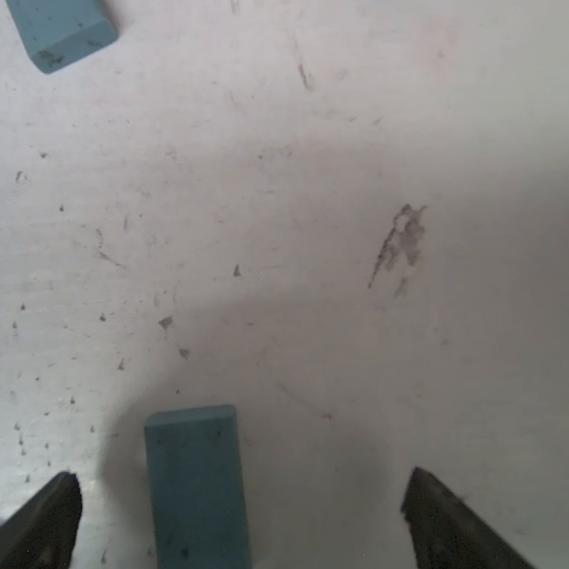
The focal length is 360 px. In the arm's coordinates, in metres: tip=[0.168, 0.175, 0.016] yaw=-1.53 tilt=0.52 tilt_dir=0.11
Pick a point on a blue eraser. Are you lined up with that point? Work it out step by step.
Blue eraser: at (197, 501)
Going straight down, the gripper lands at: (243, 489)
Error right in the image ≈ -0.012 m
Error up in the image ≈ -0.004 m
Image right, in the arm's axes = (cos(yaw), sin(yaw)) = (cos(-1.53), sin(-1.53)) = (0.041, -0.999)
Image up, in the arm's axes = (-sin(yaw), cos(yaw)) = (0.999, 0.041)
Move = error right × image right + error up × image up = -0.012 × (0.041, -0.999) + (-0.004) × (0.999, 0.041) = (-0.004, 0.012) m
New position = tip + move = (0.168, 0.175) + (-0.004, 0.012) = (0.164, 0.187) m
Distance to move = √((-0.004)² + 0.012²) = 0.013 m
Lined up (within 0.02 m)? 0.013 < 0.02, so yes
